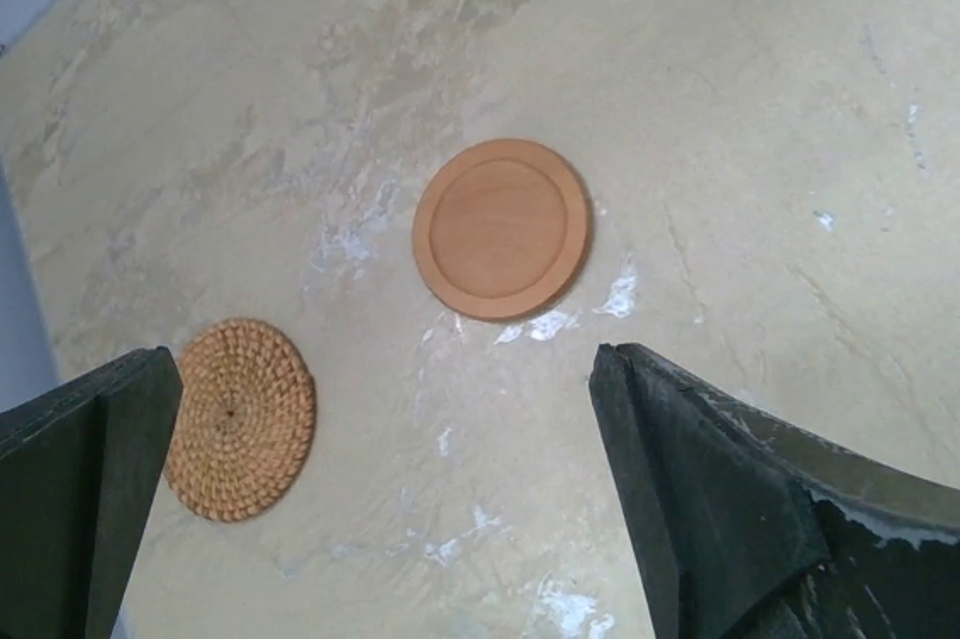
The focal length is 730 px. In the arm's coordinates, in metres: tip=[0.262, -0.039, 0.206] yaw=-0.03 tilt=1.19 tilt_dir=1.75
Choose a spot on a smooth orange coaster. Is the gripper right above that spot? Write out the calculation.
Smooth orange coaster: pixel (502, 226)
Going straight down, the gripper lands at: (609, 421)
Gap right in the picture ≈ -0.043 m
Gap up in the picture ≈ 0.092 m
Picture right, in the arm's axes = (cos(yaw), sin(yaw)) = (cos(-0.03), sin(-0.03)) = (1.000, -0.030)
Picture up, in the arm's axes = (-sin(yaw), cos(yaw)) = (0.030, 1.000)
Move = gap right × picture right + gap up × picture up = -0.043 × (1.000, -0.030) + 0.092 × (0.030, 1.000) = (-0.040, 0.093) m
New position = tip + move = (0.262, -0.039) + (-0.040, 0.093) = (0.222, 0.054) m
Length of the move = √((-0.040)² + 0.093²) = 0.101 m
Lined up (within 0.02 m)? 0.101 ≥ 0.02, so no
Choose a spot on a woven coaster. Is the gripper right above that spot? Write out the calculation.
Woven coaster: pixel (240, 417)
Going straight down, the gripper lands at: (609, 421)
Gap right in the picture ≈ -0.196 m
Gap up in the picture ≈ 0.006 m
Picture right, in the arm's axes = (cos(yaw), sin(yaw)) = (cos(-0.03), sin(-0.03)) = (1.000, -0.030)
Picture up, in the arm's axes = (-sin(yaw), cos(yaw)) = (0.030, 1.000)
Move = gap right × picture right + gap up × picture up = -0.196 × (1.000, -0.030) + 0.006 × (0.030, 1.000) = (-0.196, 0.012) m
New position = tip + move = (0.262, -0.039) + (-0.196, 0.012) = (0.066, -0.027) m
Length of the move = √((-0.196)² + 0.012²) = 0.196 m
Lined up (within 0.02 m)? 0.196 ≥ 0.02, so no
